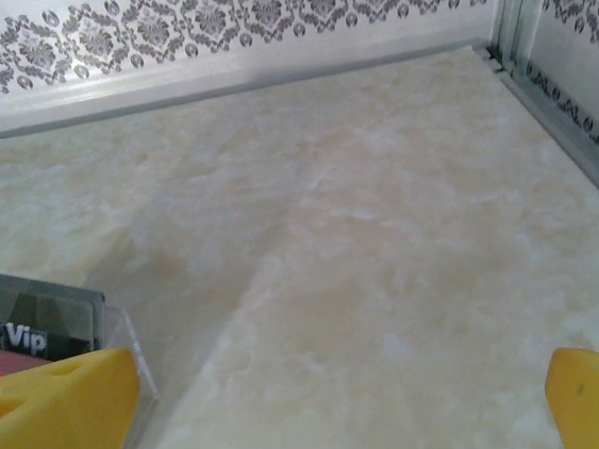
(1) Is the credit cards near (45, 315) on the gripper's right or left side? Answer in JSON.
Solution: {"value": "left"}
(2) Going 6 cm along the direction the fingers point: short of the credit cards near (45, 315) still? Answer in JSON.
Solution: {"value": true}
